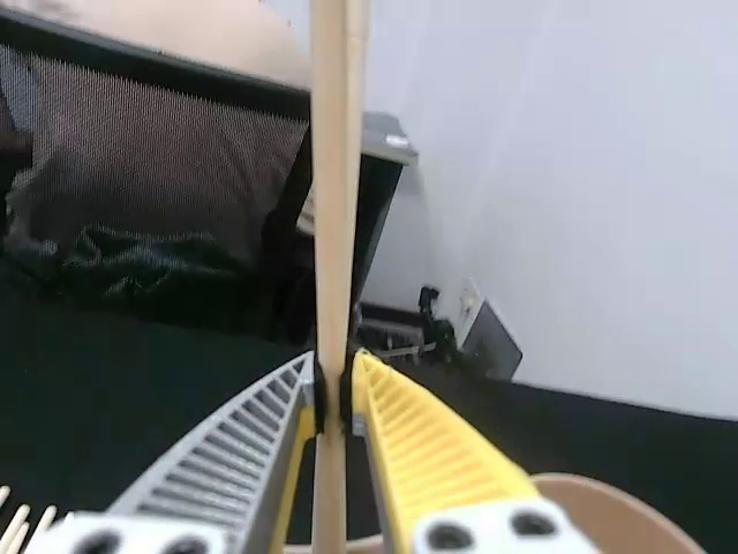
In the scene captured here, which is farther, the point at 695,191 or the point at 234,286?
the point at 695,191

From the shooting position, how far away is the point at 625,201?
1.10 m

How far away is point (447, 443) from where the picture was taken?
94 mm

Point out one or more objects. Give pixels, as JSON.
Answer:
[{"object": "white wall", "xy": [577, 173]}, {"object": "dark mesh chair", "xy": [150, 150]}]

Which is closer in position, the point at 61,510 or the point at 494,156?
the point at 61,510

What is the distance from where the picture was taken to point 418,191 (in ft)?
5.38

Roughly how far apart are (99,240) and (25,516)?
0.41m

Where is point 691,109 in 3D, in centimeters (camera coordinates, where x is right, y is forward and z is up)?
(62.9, 98.6, 30.2)

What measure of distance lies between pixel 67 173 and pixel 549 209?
3.552 ft

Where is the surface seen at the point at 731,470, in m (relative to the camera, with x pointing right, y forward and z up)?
(0.364, 0.505, -0.194)

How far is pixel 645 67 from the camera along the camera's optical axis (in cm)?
109.8

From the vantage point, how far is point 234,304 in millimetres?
715

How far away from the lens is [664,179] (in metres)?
1.02

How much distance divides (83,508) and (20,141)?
18.43 inches

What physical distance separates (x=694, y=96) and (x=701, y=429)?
71.0cm

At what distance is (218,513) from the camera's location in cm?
7.8

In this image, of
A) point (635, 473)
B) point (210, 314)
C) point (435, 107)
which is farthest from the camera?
point (435, 107)

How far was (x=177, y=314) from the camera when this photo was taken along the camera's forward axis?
0.67 metres
